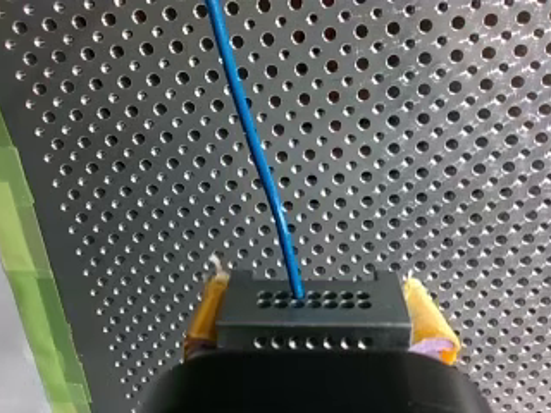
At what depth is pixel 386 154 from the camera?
0.365 m

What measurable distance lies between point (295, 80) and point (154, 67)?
9.4 cm

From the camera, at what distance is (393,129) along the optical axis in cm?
35.8

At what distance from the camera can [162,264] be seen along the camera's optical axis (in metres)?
0.427

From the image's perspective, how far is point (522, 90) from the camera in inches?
13.27

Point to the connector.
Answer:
[312,298]

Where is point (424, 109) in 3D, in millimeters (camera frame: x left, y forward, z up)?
(-101, 349, 66)

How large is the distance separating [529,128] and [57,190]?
0.345 metres

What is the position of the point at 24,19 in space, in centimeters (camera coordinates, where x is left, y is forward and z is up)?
(16.1, 34.9, 12.0)

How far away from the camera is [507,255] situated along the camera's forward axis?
39.4 centimetres

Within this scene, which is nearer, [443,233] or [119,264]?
[443,233]

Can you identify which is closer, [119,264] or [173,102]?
[173,102]

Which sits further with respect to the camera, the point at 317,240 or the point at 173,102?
the point at 317,240

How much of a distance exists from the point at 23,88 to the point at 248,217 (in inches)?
7.05

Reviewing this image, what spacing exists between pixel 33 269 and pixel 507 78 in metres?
0.390

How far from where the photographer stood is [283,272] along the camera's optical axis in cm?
42.1

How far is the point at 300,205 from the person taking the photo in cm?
39.1

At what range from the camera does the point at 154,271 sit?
0.430 metres
